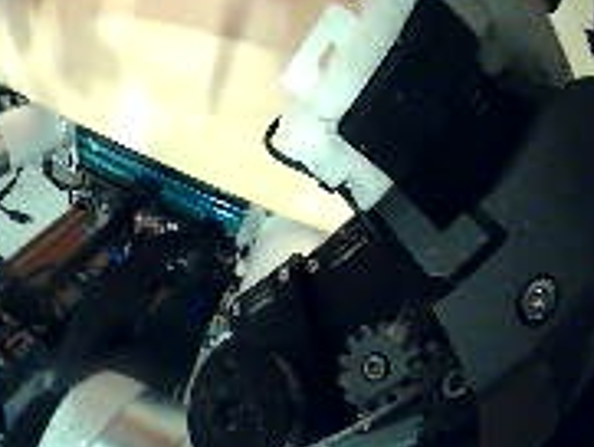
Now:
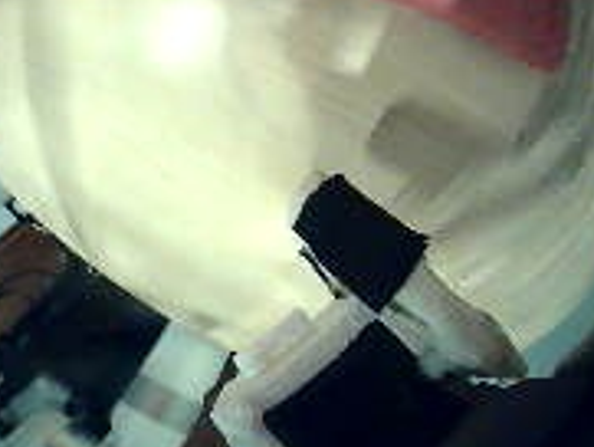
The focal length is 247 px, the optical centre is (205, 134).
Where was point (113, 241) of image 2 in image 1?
[224, 83]
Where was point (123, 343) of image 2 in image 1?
[178, 321]
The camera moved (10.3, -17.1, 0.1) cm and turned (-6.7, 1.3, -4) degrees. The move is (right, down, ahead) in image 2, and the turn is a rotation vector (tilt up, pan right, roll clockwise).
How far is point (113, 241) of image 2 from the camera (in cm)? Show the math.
Same point in image 1: (224, 83)
Lens distortion: too large to triangulate
Estimated depth ≈ 21.4 cm
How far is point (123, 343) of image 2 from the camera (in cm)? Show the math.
Same point in image 1: (178, 321)
Lens distortion: too large to triangulate
Estimated depth ≈ 43.9 cm
